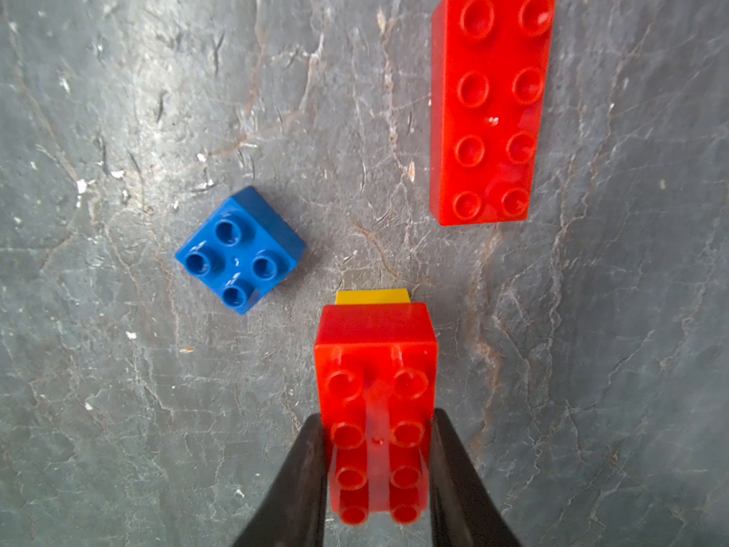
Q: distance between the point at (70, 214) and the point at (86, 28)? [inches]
Best guess: 2.5 inches.
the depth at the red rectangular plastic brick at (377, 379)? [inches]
Somewhere near 3.2 inches.
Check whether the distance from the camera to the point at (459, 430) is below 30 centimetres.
Yes
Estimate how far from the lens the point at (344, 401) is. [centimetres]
It's about 8.2 centimetres away.
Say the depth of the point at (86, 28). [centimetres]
Approximately 10.0 centimetres.
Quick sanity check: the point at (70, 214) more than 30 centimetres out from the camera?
No
